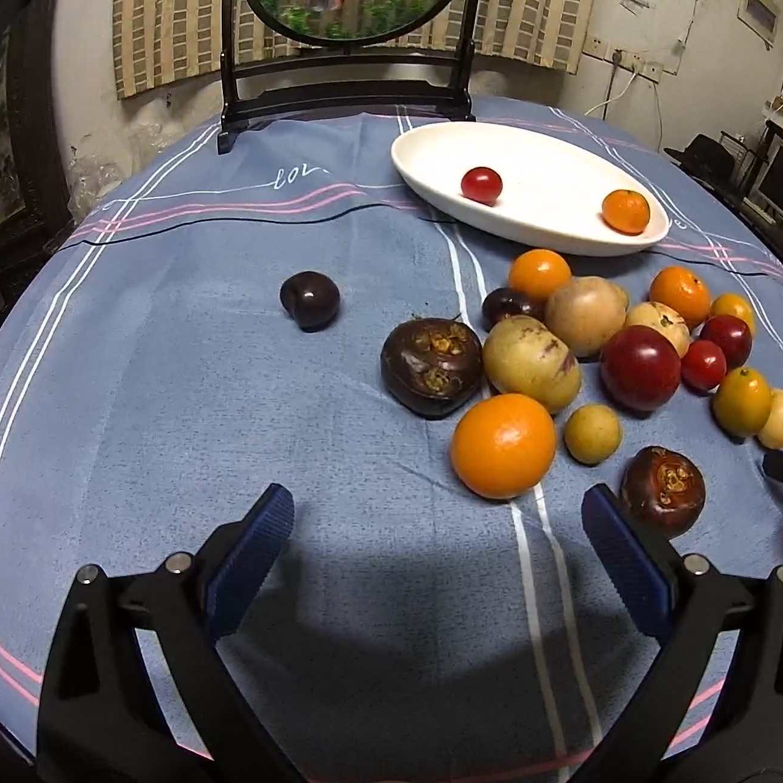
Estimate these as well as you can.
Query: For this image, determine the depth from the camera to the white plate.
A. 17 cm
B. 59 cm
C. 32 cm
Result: C.
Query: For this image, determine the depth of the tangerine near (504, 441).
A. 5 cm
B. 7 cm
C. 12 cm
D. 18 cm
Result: C.
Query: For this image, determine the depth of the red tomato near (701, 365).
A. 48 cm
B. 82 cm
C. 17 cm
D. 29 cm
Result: C.
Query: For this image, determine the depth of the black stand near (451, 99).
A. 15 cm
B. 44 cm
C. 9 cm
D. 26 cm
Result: B.
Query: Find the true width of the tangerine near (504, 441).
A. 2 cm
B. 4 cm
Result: B.
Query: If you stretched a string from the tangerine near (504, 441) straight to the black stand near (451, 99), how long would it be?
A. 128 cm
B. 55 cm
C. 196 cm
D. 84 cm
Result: B.
